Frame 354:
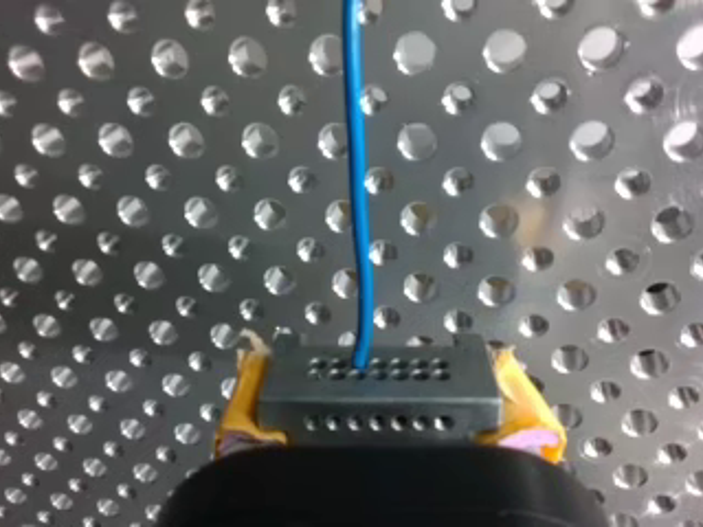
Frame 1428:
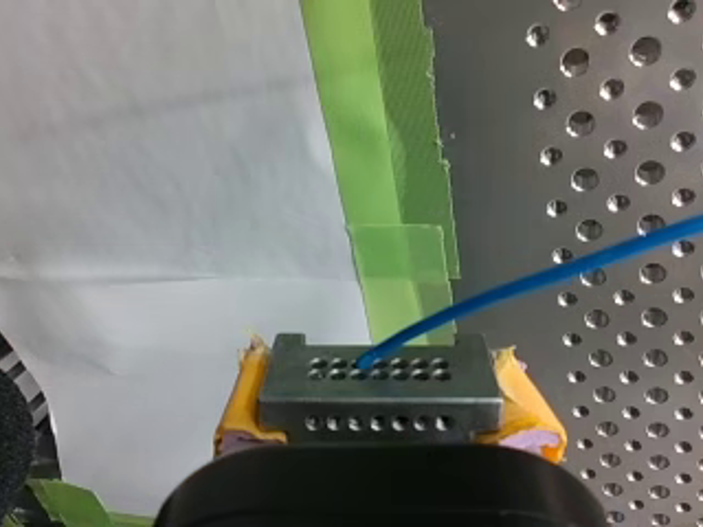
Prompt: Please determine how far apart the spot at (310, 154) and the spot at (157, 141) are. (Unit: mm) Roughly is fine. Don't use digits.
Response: Seventy-four millimetres.

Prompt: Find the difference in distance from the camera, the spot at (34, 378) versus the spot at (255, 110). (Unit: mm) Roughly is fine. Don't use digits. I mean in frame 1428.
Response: One hundred ninety-six millimetres.

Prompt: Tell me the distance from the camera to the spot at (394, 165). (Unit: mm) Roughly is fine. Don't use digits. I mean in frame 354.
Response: One hundred sixty-four millimetres.

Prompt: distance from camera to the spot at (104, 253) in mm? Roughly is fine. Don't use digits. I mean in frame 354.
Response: One hundred ninety-five millimetres.

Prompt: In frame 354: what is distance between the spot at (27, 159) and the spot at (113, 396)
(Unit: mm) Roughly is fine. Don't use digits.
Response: Eighty-two millimetres.

